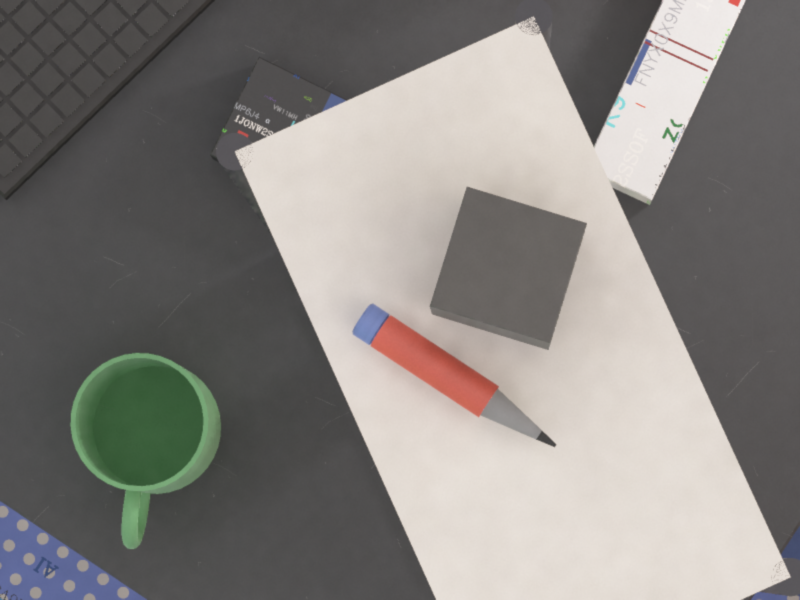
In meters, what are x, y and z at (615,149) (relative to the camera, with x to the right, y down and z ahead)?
(0.139, -0.097, 2.341)

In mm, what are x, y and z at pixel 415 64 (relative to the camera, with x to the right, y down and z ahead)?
(10, -155, 2383)

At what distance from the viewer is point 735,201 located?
237.1cm

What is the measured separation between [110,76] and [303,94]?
129mm

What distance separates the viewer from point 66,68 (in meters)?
2.372

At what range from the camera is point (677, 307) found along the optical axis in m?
2.367

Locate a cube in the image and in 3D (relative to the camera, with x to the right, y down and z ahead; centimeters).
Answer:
(507, 268), at (5.0, -1.5, 169.7)

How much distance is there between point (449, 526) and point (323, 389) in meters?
0.628

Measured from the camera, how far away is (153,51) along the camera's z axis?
2.374 meters

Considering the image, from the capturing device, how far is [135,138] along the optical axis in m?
2.385

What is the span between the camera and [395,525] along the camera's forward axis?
236.2 centimetres

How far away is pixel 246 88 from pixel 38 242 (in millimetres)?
172

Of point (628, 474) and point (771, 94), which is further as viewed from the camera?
point (771, 94)

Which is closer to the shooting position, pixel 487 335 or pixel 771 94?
pixel 487 335

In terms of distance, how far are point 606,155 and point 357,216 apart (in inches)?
23.77

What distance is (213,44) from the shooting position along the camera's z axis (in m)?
2.388

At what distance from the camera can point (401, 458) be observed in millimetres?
1751
